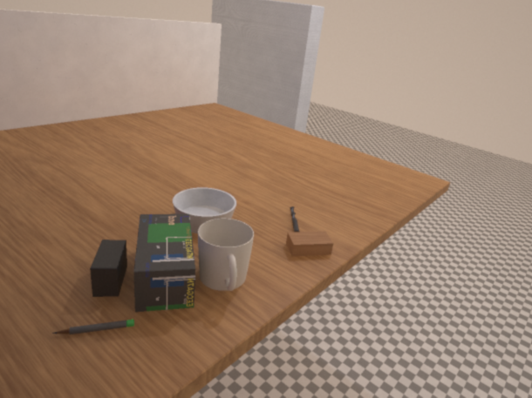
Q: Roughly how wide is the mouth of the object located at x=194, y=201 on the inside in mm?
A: ~117 mm
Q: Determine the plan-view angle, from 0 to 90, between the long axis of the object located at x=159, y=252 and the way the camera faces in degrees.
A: ~16°
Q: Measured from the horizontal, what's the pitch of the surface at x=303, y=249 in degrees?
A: ~90°
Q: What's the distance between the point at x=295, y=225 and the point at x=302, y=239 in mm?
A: ~81 mm
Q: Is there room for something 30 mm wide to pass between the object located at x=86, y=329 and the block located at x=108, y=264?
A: yes
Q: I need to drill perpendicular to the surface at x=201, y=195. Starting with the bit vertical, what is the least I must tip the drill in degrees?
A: ~77°
